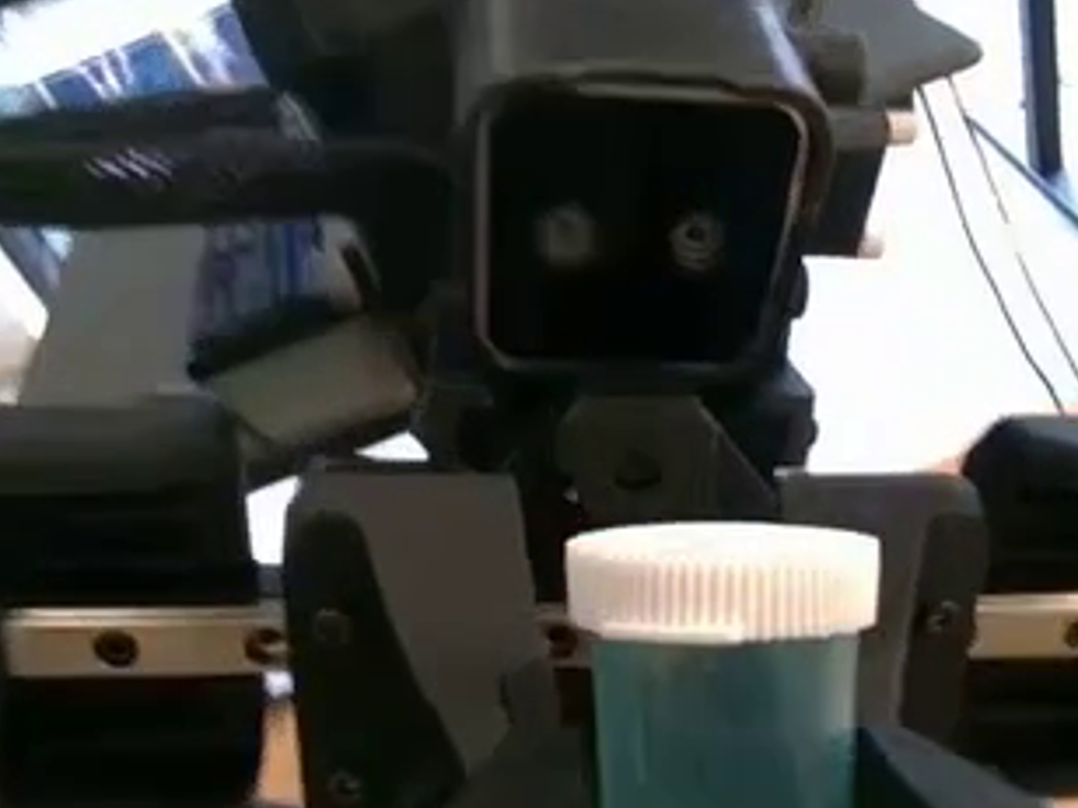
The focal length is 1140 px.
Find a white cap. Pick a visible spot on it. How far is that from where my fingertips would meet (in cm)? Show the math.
Where the fingertips would meet: at (738, 769), depth ≈ 10.9 cm
White cap: at (719, 582), depth ≈ 8.9 cm
Forward = object depth - fingertip depth = 8.9 - 10.9 = -2.0 cm
Right of the fingertips ≈ -0.3 cm
Down from the fingertips ≈ -1.8 cm
Straight-line distance = sqrt(forward^2 + right^2 + down^2) = sqrt((-2.0)^2 + (-0.3)^2 + (-1.8)^2) = 2.7 cm
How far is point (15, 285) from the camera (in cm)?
273.4
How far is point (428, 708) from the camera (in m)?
0.138
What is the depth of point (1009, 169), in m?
2.569
